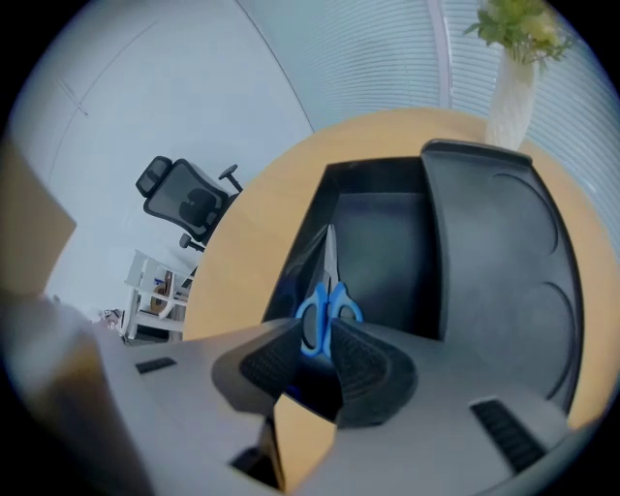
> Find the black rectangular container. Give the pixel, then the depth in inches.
<388, 242>, 5.8 inches
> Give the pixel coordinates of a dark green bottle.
I can't tell, because I don't see any dark green bottle.
